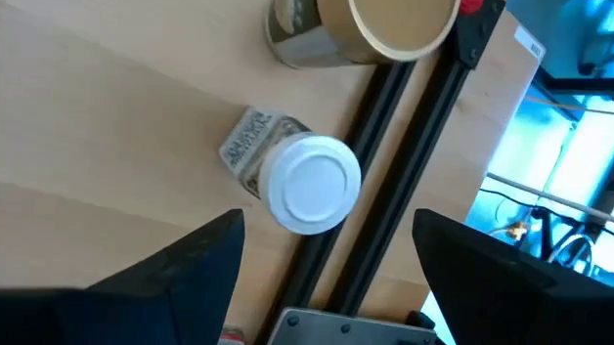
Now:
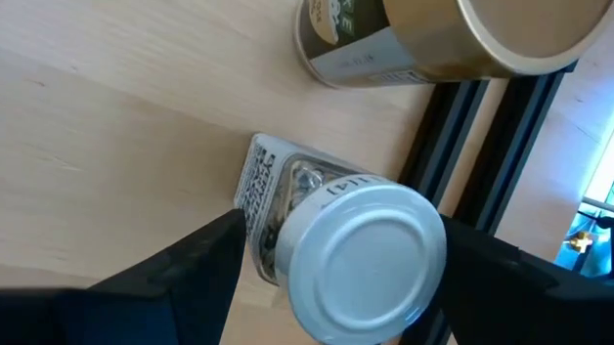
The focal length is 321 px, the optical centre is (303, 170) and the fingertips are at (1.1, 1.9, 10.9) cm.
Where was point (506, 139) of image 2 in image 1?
[426, 119]
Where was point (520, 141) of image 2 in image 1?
[436, 122]
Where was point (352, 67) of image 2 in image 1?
[302, 52]
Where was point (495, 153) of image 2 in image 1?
[417, 130]
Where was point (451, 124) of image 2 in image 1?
[381, 103]
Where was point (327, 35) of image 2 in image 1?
[286, 27]
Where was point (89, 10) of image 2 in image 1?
out of view
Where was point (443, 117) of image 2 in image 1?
[376, 97]
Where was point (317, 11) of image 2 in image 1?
[280, 9]
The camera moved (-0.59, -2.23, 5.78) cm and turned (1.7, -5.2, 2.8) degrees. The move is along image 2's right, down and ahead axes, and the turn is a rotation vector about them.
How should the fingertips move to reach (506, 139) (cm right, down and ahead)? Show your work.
In image 1: (426, 119)
Lens distortion: small
Corrected for the turn = (426, 119) rotated by (-1.7, 5.2, -2.8) degrees = (457, 120)
Disparity in x = 457 − 506 = -49 px
Pixels from centre = 457 − 303 = 154 px
Depth = (focal length × move right − pixels from centre × move ahead) / disparity = (321 × (-0.59) − 154 × 5.78) / (-49) = (-189.39 − 890.12) / (-49) = -1079.51 / (-49) = 22.0 cm
Right of the camera ≈ 14.2 cm
Down from the camera ≈ -2.2 cm
From the fingertips = (right, down, depth) − fingertips = (14.2, -2.2, 22.0) − (1.1, 1.9, 10.9) = (13.1, -4.1, 11.1) cm
Between the fingers? no
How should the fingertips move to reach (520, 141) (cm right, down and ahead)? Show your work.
In image 1: (436, 122)
Lens distortion: small
Corrected for the turn = (436, 122) rotated by (-1.7, 5.2, -2.8) degrees = (468, 122)
Disparity in x = 468 − 520 = -52 px
Pixels from centre = 468 − 303 = 165 px
Depth = (focal length × move right − pixels from centre × move ahead) / disparity = (321 × (-0.59) − 165 × 5.78) / (-52) = (-189.39 − 953.7) / (-52) = -1143.09 / (-52) = 22.0 cm
Right of the camera ≈ 15.1 cm
Down from the camera ≈ -2.0 cm
From the fingertips = (right, down, depth) − fingertips = (15.1, -2.0, 22.0) − (1.1, 1.9, 10.9) = (14.0, -3.9, 11.1) cm
Between the fingers? no
